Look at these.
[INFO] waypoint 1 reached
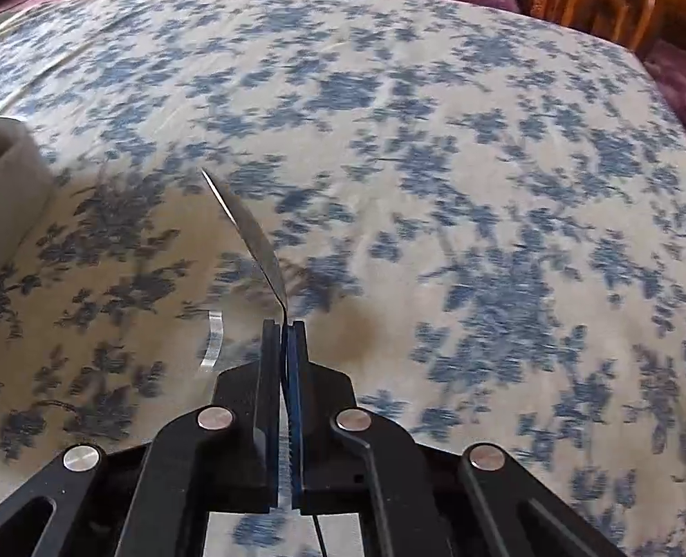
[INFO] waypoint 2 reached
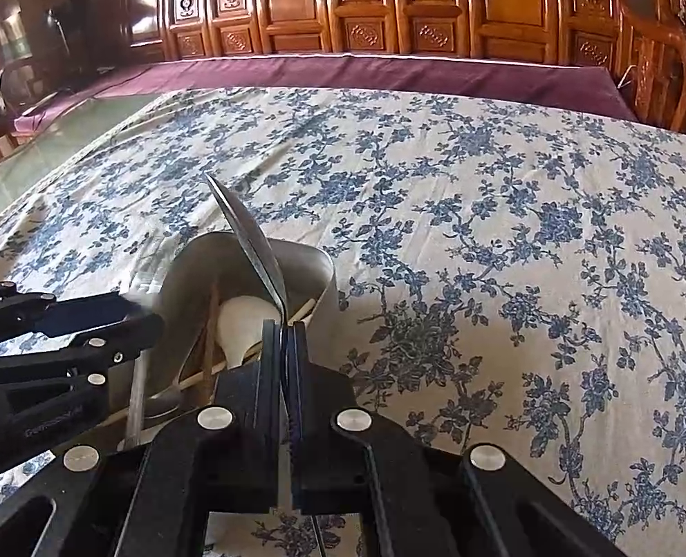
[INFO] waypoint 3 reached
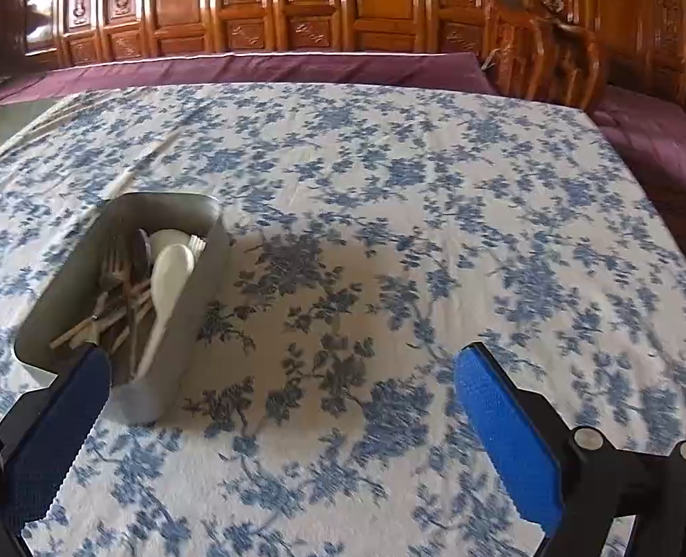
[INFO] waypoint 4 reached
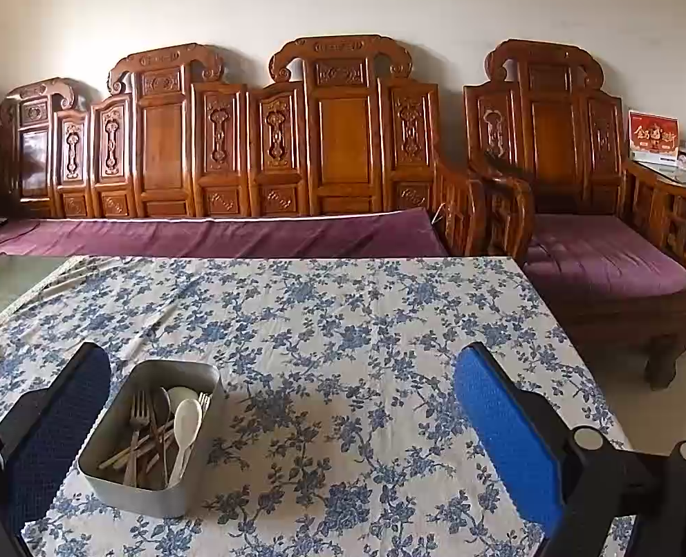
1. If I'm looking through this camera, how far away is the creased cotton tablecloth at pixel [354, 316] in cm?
73.0 cm
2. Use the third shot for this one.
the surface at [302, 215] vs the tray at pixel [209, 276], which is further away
the surface at [302, 215]
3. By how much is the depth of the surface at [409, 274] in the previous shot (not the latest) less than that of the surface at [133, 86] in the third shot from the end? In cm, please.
86.5 cm
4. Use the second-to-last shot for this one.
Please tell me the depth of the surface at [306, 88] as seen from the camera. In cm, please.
69.1 cm
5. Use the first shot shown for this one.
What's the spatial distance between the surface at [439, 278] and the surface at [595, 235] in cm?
11.7 cm
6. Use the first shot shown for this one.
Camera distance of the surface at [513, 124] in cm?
29.8 cm
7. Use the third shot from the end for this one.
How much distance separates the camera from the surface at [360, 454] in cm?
7.8 cm
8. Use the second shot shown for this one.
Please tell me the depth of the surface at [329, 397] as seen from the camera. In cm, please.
9.4 cm
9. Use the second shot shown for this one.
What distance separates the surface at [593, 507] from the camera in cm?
19.6 cm
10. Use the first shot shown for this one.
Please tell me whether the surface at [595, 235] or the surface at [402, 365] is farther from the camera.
the surface at [595, 235]
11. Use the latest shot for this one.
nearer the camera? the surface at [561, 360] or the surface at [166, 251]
the surface at [561, 360]
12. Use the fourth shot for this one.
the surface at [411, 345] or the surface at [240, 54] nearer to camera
the surface at [411, 345]
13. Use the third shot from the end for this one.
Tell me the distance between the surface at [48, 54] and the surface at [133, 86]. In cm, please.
58.4 cm
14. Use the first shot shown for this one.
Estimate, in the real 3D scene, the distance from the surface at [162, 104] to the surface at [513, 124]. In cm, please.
28.2 cm
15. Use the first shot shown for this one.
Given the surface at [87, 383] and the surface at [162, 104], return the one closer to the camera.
the surface at [87, 383]
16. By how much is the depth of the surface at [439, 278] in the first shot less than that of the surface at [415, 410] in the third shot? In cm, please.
7.5 cm
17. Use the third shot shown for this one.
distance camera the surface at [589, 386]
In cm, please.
29.7 cm
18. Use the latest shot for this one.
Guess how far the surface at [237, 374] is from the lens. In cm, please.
59.2 cm
